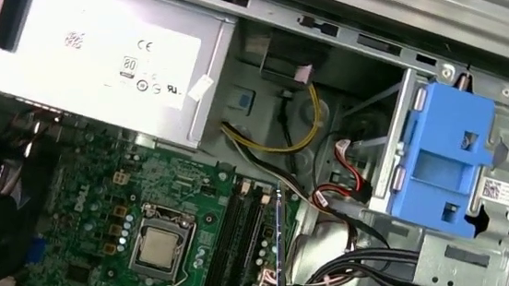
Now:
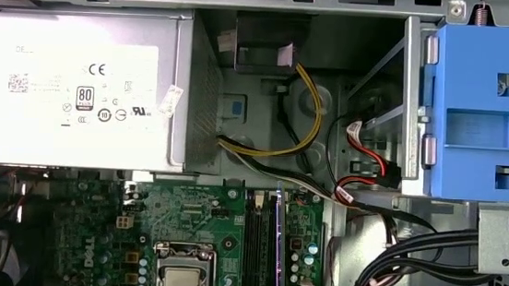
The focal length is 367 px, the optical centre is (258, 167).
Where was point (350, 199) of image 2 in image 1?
[325, 204]
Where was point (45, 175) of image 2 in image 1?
[56, 119]
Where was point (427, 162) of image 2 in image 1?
[394, 188]
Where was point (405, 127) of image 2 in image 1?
[384, 155]
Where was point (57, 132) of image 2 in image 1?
[99, 89]
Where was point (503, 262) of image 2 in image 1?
[433, 279]
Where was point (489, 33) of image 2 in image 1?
[466, 97]
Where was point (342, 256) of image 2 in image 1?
[305, 252]
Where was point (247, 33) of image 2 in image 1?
[276, 47]
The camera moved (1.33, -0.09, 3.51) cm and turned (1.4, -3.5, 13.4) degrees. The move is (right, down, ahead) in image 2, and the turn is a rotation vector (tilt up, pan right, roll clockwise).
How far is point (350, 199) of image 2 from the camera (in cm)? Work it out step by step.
Same point in image 1: (325, 204)
Lens distortion: small
Without the rotation = (325, 204) rotated by (-1.4, 3.5, -13.4) degrees = (356, 194)
Parallax in x = 356 - 350 = 6 px, too small to triangulate
Depth ≈ 24.2 cm
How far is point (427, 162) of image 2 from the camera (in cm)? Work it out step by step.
Same point in image 1: (394, 188)
Lens distortion: small
Without the rotation = (394, 188) rotated by (-1.4, 3.5, -13.4) degrees = (422, 162)
Parallax in x = 422 - 427 = -5 px, too small to triangulate
Depth ≈ 17.1 cm
